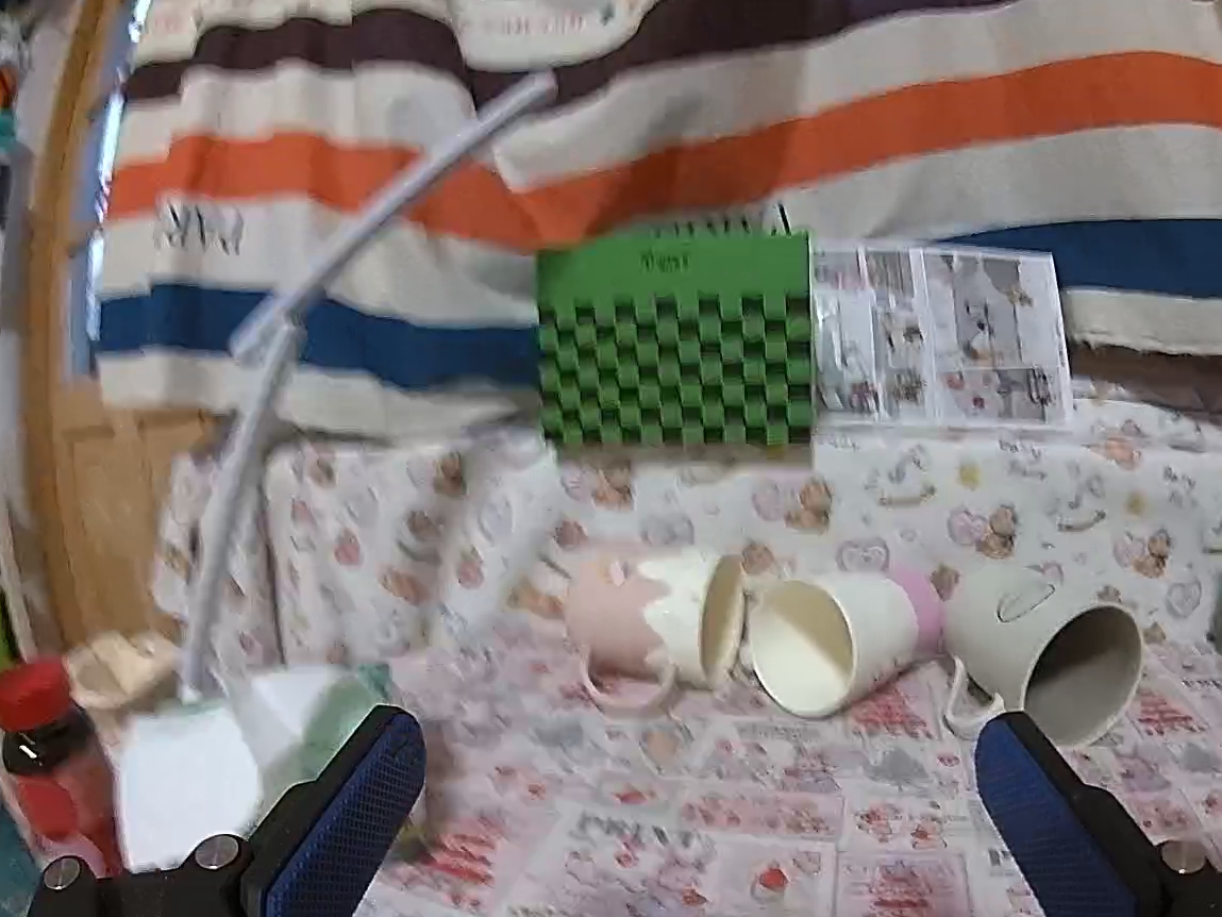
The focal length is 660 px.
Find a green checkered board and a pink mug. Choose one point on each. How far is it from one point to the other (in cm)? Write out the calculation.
Green checkered board: at (666, 338), depth ≈ 38.8 cm
Pink mug: at (659, 617), depth ≈ 35.9 cm
Difference across the image ≈ 16.4 cm
Depth difference = 38.8 - 35.9 = 2.9 cm
Distance = √(difference across the image² + depth difference²) = √(16.4² + 2.9²) = 16.7 cm
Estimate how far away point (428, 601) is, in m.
0.48
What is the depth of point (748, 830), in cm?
25.4
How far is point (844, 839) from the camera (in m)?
0.24
